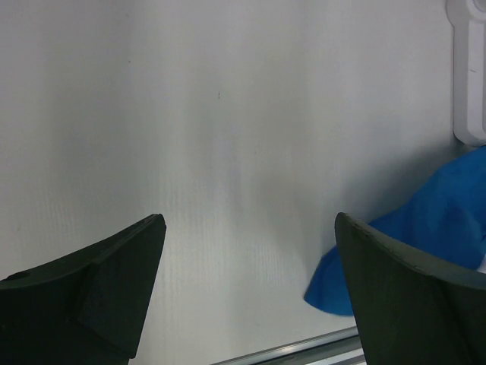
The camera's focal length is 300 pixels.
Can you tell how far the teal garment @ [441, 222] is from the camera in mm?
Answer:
318 mm
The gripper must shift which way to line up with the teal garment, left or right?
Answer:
right
